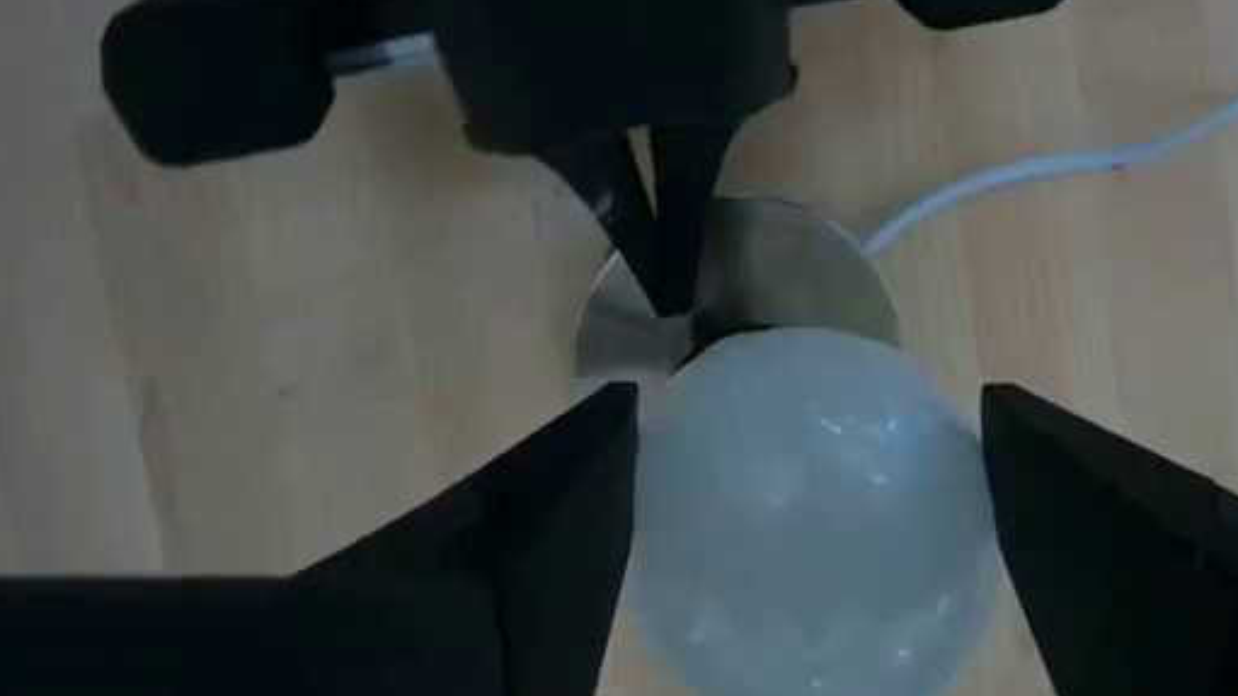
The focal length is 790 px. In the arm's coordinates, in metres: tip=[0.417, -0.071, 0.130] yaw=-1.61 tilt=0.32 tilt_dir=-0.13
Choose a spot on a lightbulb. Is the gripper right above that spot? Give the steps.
Lightbulb: pixel (812, 539)
Going straight down, the gripper lands at: (808, 404)
Gap right in the image ≈ 0.001 m
Gap up in the image ≈ -0.017 m
Image right, in the arm's axes = (cos(yaw), sin(yaw)) = (cos(-1.61), sin(-1.61)) = (-0.039, -0.999)
Image up, in the arm's axes = (-sin(yaw), cos(yaw)) = (0.999, -0.039)
Move = gap right × image right + gap up × image up = 0.001 × (-0.039, -0.999) + (-0.017) × (0.999, -0.039) = (-0.017, 0.000) m
New position = tip + move = (0.417, -0.071) + (-0.017, 0.000) = (0.400, -0.071) m
Length of the move = √((-0.017)² + 0.000²) = 0.017 m
Lined up (within 0.02 m)? 0.017 < 0.02, so yes
